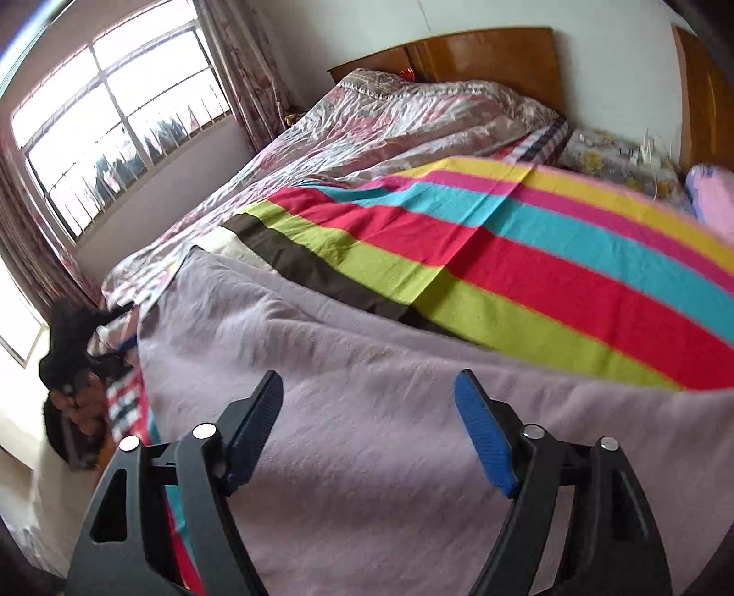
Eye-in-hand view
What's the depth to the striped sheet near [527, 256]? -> 20cm
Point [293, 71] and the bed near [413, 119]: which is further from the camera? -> Point [293, 71]
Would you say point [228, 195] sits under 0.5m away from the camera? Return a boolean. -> False
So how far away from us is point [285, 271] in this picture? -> 28cm
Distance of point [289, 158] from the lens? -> 117cm
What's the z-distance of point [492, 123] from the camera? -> 79cm
